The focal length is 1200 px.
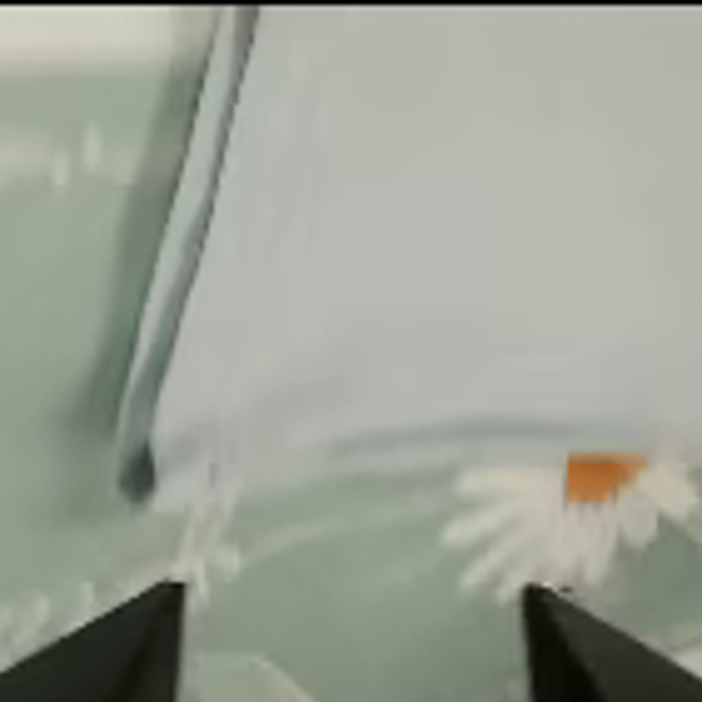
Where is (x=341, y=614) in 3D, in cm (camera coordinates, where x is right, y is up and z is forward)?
(-0.3, -7.5, 33.8)

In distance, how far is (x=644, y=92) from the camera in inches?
11.12

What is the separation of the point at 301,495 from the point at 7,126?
0.412ft

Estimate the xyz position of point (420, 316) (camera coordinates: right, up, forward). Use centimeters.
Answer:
(1.7, 0.8, 28.6)

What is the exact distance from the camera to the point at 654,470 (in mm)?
377

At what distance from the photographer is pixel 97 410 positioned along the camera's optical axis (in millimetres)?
253

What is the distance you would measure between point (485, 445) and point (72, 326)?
130 millimetres

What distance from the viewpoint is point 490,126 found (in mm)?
265

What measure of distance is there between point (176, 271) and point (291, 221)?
26mm

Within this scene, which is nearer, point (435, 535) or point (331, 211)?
point (331, 211)

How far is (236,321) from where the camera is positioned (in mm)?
258

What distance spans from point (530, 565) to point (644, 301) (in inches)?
3.81

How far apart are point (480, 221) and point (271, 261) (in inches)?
2.11

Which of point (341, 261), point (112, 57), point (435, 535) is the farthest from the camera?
point (435, 535)

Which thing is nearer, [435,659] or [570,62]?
[570,62]

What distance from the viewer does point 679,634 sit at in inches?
17.92

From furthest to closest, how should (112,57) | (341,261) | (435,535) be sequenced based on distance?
(435,535) → (341,261) → (112,57)

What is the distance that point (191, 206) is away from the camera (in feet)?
0.778

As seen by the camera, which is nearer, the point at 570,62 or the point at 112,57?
the point at 112,57

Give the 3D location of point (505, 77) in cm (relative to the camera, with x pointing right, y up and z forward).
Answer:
(3.3, 5.8, 26.0)

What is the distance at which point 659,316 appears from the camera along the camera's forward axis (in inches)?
13.05

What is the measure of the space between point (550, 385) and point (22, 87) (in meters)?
0.169

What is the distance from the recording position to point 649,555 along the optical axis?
0.408 meters
